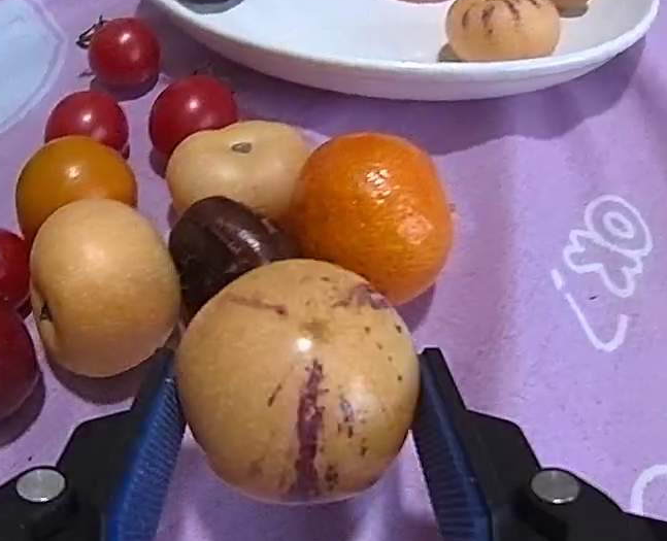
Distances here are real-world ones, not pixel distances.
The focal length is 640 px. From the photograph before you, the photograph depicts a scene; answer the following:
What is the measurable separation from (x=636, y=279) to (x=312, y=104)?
0.137 meters

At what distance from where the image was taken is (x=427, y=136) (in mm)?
231

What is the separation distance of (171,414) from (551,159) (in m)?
0.170

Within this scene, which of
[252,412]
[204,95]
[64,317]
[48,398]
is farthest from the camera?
[204,95]

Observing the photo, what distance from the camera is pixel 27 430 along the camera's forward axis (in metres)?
0.156

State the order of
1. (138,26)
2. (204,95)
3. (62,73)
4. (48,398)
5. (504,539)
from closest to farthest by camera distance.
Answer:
(504,539)
(48,398)
(204,95)
(138,26)
(62,73)

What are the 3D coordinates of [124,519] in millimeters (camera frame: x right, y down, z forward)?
(-27, 34, 76)

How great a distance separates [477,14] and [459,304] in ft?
0.355

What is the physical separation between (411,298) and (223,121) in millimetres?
90

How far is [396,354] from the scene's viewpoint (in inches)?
4.34

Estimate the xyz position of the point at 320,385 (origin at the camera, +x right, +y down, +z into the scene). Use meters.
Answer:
(-0.002, 0.019, 0.102)

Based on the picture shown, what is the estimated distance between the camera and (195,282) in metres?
0.158

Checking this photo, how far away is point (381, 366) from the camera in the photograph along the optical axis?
107 millimetres

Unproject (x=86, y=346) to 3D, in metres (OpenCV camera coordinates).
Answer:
(-0.060, 0.019, 0.145)

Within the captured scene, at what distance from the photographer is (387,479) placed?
151mm

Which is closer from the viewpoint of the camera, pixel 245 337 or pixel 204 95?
pixel 245 337

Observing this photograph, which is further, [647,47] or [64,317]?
[647,47]

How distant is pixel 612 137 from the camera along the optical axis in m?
0.231

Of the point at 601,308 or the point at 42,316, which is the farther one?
the point at 601,308

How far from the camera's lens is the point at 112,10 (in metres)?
0.297

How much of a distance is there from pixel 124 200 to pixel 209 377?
93 millimetres

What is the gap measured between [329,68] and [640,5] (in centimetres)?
15.8

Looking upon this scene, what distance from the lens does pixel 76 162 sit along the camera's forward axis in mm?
174
